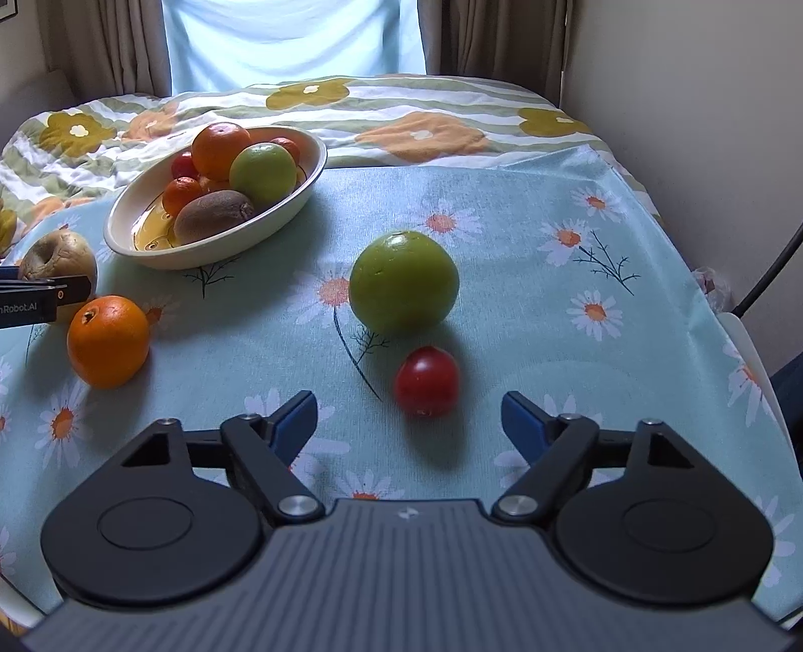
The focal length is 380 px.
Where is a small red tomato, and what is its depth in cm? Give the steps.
Position in the image: (427, 380)
Edge pixels: (424, 417), (429, 346)
Apparent size = sqrt((429 - 424)^2 + (417 - 346)^2) = 71 px
Physical size: about 3.3 cm
Depth = focal length * physical size / apparent size = 380 * 3.3 / 71 = 17.7 cm
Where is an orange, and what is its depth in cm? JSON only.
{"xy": [108, 341], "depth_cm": 15.4}
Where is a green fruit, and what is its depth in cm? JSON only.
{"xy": [404, 288], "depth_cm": 17.4}
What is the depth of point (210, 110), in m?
0.921
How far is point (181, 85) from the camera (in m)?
1.239
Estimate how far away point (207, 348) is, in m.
0.195
